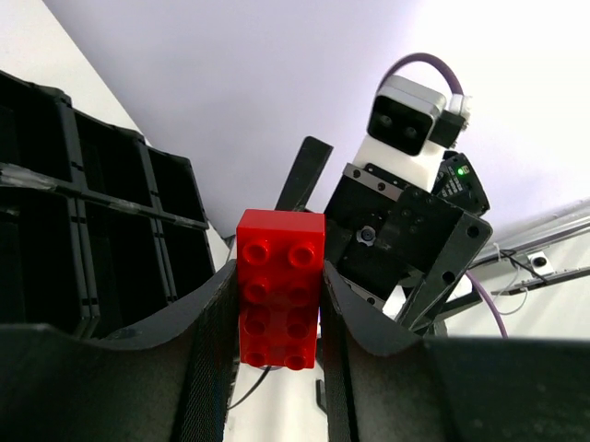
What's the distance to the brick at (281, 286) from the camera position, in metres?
roughly 0.134m

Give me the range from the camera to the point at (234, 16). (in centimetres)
roughly 61.1cm

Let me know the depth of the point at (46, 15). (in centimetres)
roughly 57.6cm

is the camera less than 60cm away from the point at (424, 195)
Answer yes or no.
yes

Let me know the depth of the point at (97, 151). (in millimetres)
roughly 545mm

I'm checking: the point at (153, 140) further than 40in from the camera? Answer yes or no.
no

